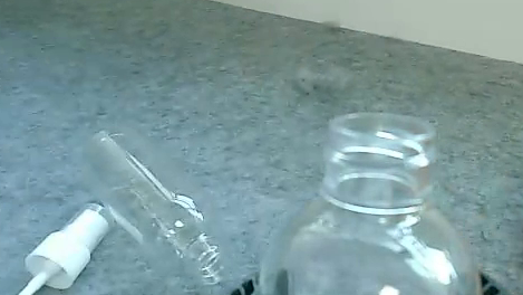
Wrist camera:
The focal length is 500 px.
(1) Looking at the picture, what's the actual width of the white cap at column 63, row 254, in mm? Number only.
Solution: 21
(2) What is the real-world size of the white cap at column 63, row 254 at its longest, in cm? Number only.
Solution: 4
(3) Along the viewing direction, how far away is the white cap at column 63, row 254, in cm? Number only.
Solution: 23
